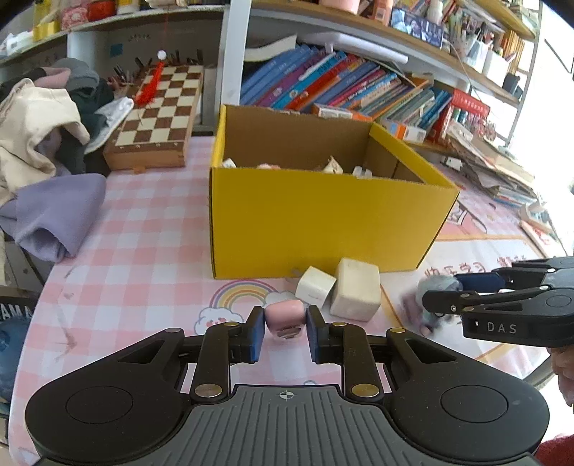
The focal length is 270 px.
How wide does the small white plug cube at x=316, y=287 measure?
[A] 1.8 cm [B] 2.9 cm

B

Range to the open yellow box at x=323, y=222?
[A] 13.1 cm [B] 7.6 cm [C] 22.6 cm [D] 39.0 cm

C

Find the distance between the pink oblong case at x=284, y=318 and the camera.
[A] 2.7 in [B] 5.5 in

B

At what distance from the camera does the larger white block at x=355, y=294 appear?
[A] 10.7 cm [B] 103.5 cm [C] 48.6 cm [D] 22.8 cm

D

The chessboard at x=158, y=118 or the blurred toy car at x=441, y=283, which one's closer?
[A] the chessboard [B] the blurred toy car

B

